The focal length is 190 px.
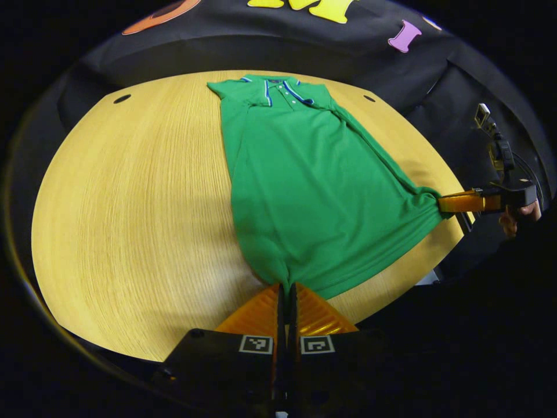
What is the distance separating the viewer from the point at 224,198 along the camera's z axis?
7.63 inches

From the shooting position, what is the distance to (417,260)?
203 millimetres

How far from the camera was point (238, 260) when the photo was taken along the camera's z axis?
0.164 m

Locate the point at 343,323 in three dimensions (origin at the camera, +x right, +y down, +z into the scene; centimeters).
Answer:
(3.6, 7.3, 8.1)

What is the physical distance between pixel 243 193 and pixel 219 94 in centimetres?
28.4

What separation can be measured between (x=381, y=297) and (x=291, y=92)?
47.4 centimetres

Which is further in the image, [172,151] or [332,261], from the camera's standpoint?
[172,151]

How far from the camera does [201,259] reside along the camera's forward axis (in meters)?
0.156

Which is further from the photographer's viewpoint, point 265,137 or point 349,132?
point 349,132

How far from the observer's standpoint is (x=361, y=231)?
0.200 m

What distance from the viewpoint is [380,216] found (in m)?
0.219

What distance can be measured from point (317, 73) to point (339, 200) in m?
0.634

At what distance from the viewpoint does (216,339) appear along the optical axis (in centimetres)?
6.2

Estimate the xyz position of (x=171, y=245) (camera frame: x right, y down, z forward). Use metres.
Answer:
(-0.105, 0.039, 0.156)

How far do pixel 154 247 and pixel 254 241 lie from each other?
4.06 inches

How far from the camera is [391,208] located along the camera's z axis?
23.1cm

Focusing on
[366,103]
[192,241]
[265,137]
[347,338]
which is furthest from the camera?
[366,103]
